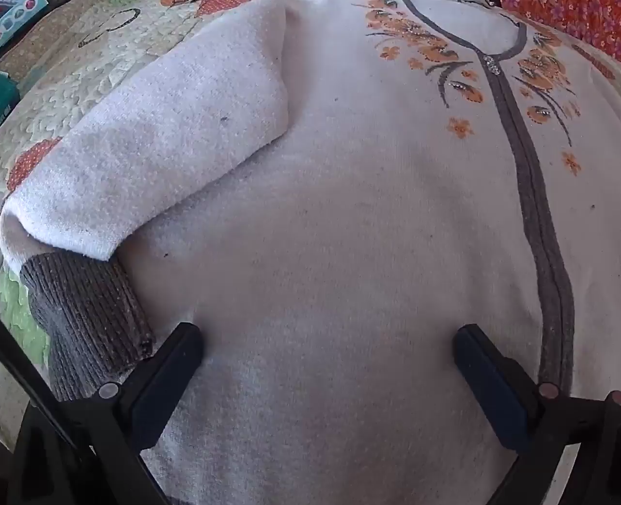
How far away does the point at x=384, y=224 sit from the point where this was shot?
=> The depth is 12.7 centimetres.
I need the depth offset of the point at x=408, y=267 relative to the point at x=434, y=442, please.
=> Around 3.2 centimetres deeper.
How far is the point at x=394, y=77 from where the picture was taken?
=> About 17.5 centimetres.
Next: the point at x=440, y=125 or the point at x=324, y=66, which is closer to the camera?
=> Going with the point at x=440, y=125.
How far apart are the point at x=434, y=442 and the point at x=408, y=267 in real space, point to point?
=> Around 7.3 centimetres, point to point.
